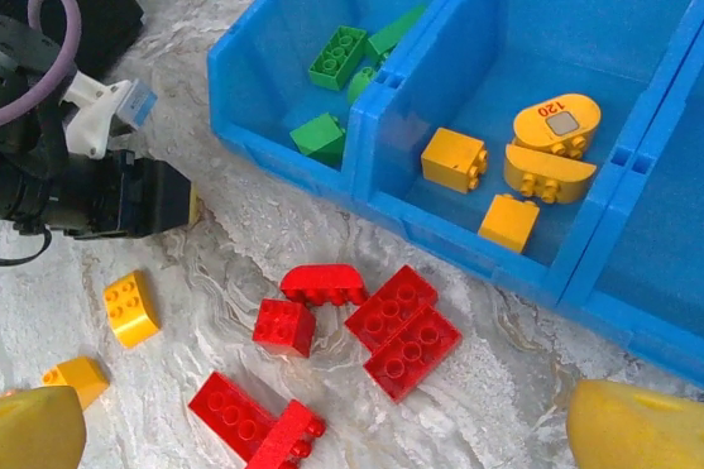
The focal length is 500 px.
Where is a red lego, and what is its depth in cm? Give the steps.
Position in the image: (285, 326)
Endpoints: (257, 321), (312, 334)
Size in pixels = √((312 - 257)² + (334 - 321)²) = 57 px
Physical size ≈ 4.3 cm
Depth = focal length · physical size / size in pixels = 500 · 4.3 / 57 = 37.7 cm
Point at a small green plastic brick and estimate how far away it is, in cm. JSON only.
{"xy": [338, 61], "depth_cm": 47.8}
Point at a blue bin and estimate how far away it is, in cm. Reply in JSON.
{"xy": [646, 286], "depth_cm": 33.2}
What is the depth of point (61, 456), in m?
0.087
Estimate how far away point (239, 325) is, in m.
0.399
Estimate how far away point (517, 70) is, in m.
0.439
